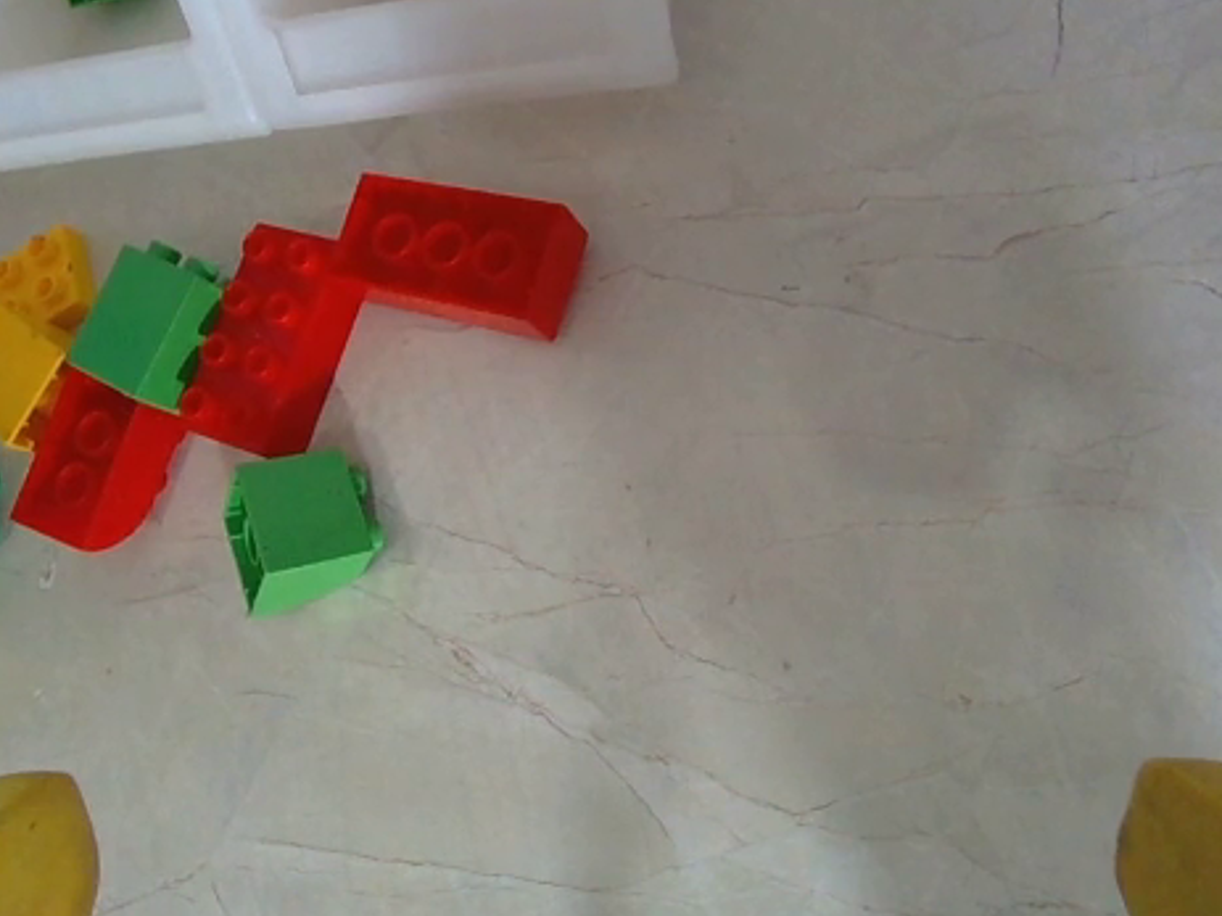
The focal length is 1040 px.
From the camera's view, does the red lego at (450, 252) sit to the right or to the left of the green brick at (157, 304)? Format: JSON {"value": "right"}
Is the red lego at (450, 252) slimmer than 5 centimeters? Format: JSON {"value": true}
In image coordinates, must the green brick at (157, 304) move up or down to reach the green lego at (302, 529)? Format: JSON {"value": "down"}
Toward the green lego at (302, 529), how far does the red lego at (450, 252) need to go in each camera direction: left/right, up/down, forward/back? Give it in centimetres. Count left and down and forward as positive. Format: JSON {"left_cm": 3.6, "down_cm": 7.2, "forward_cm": -1.0}
